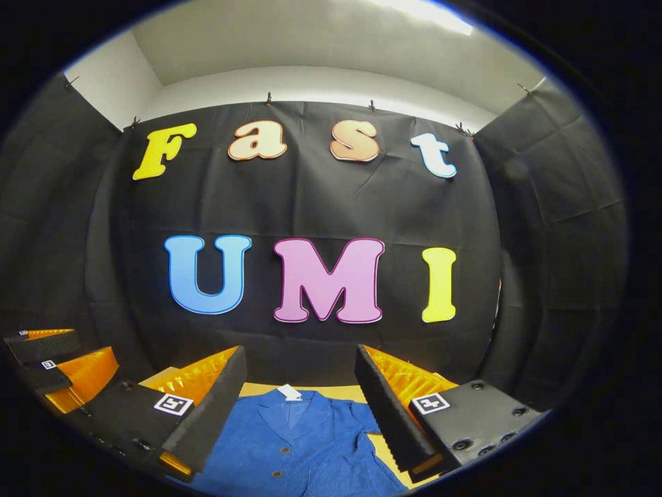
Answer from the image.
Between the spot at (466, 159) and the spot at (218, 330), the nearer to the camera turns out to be the spot at (218, 330).
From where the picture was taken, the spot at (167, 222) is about 649mm away.
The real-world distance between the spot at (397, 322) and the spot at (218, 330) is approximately 645mm.
